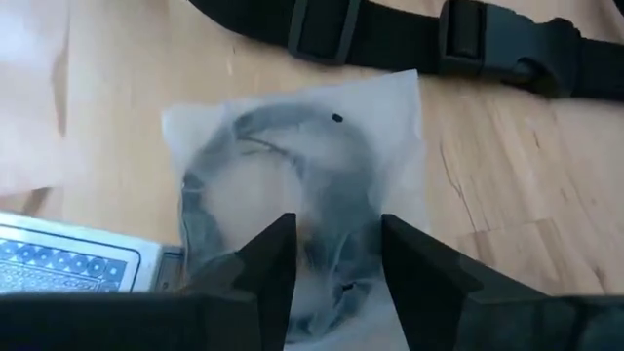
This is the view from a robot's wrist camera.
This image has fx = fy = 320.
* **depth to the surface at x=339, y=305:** 9.8 centimeters
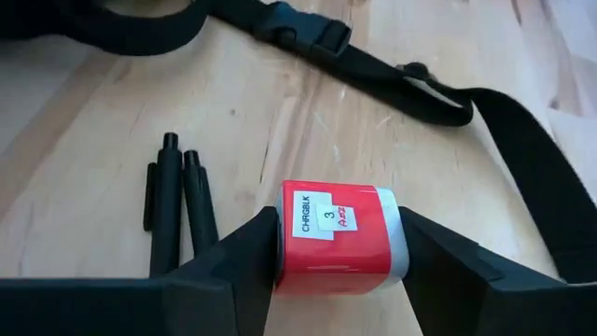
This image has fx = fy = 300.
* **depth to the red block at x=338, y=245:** 8.2 centimeters
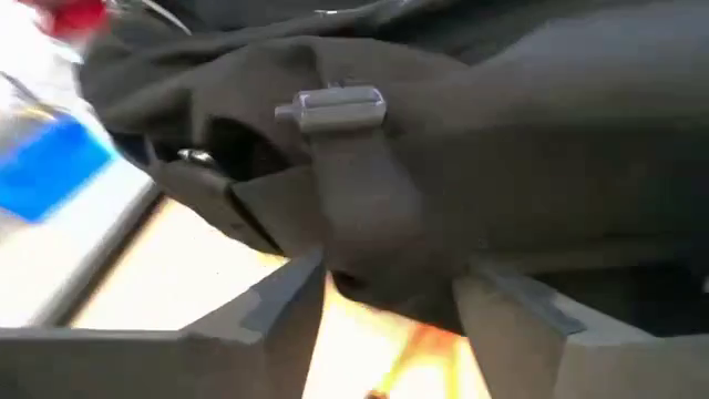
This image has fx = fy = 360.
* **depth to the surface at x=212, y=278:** 28.5 centimeters
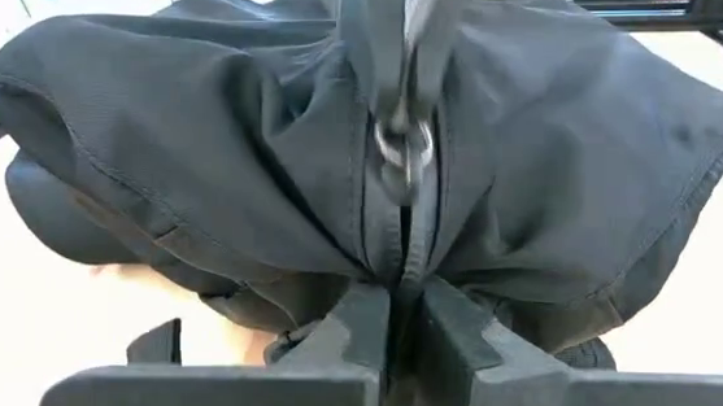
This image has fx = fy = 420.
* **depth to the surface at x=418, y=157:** 9.0 centimeters
